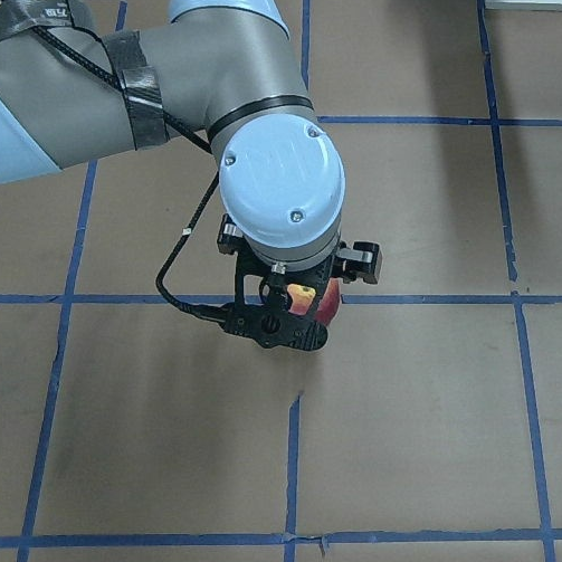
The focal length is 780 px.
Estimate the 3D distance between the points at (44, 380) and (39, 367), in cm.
1.5
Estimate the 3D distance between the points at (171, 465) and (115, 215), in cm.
29.1
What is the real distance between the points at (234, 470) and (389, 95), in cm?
48.5
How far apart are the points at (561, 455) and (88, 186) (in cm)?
60.0
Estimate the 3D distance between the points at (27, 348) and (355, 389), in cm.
34.4
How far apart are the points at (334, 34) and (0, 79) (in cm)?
59.8
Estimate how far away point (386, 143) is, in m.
0.954
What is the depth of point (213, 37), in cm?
52.1
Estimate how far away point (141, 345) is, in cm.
82.3
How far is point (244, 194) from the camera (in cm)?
47.3
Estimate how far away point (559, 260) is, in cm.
89.4
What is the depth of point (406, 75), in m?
1.011
